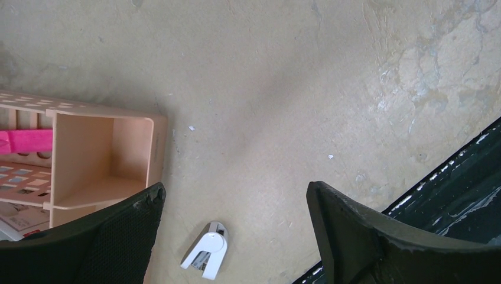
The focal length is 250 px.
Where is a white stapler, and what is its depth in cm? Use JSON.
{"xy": [204, 255], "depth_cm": 29.6}
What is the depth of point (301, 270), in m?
0.325
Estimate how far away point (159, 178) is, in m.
0.296
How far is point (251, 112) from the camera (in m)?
0.290
